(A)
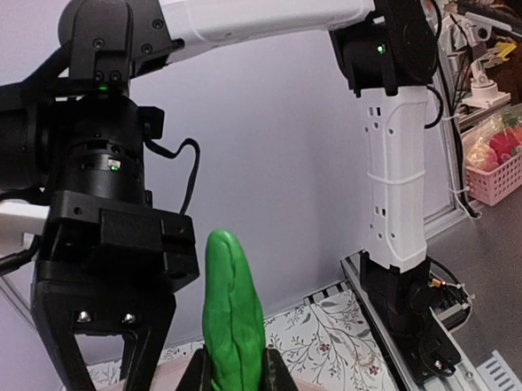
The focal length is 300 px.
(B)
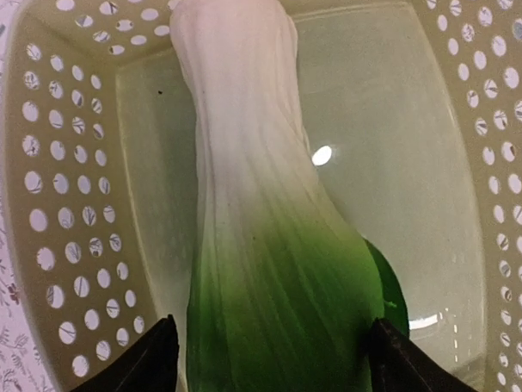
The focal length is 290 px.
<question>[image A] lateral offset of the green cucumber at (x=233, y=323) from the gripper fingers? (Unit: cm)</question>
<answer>left 0.1</answer>
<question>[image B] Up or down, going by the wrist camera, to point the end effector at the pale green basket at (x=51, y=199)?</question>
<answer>up</answer>
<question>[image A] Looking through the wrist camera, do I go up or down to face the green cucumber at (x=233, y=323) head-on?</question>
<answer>up</answer>
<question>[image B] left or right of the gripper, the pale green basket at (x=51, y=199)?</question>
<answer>left</answer>
